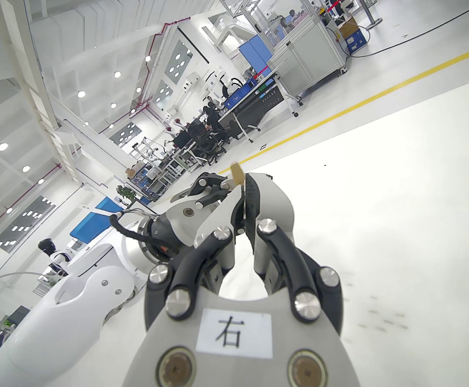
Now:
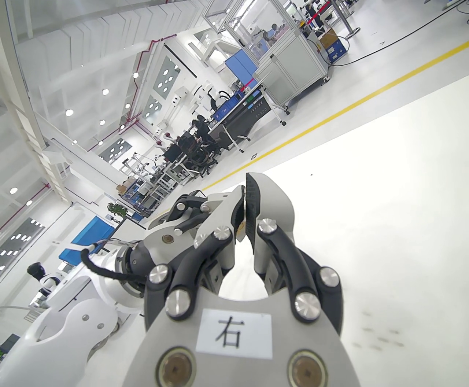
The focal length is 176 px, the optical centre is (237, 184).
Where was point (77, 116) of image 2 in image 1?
[89, 98]
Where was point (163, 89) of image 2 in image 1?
[174, 74]
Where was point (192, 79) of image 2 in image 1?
[205, 65]
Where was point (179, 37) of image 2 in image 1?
[193, 20]
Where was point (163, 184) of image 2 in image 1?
[171, 170]
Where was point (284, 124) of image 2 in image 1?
[296, 115]
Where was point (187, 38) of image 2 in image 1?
[201, 22]
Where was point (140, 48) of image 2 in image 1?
[153, 31]
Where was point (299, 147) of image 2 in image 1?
[311, 139]
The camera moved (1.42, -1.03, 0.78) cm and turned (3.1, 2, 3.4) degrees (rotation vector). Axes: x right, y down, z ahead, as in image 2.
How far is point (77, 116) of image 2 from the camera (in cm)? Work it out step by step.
Match in image 1: (89, 98)
Lens distortion: too large to triangulate
Depth ≈ 412.7 cm
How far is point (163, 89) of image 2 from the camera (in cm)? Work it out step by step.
Match in image 1: (174, 74)
Lens distortion: small
Without the rotation = (174, 74) rotated by (-3.1, -2, -3.4) degrees = (163, 89)
Disparity in x = 163 − 163 = 0 px, too small to triangulate
Depth ≈ 595.4 cm
